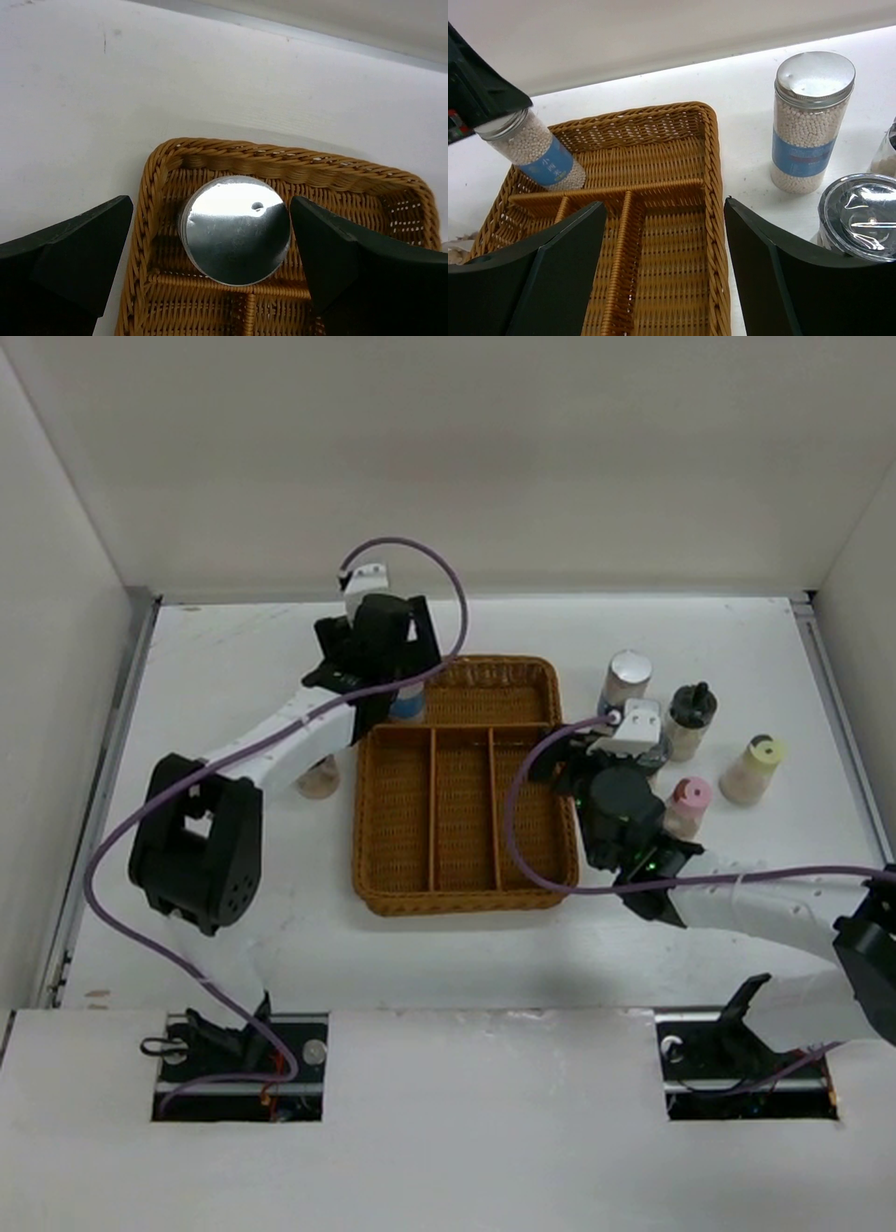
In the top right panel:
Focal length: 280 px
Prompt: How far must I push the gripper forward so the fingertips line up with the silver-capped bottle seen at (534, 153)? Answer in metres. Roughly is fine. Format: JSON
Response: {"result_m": 0.14}

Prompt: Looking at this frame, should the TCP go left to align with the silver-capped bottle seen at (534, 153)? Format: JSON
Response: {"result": true}

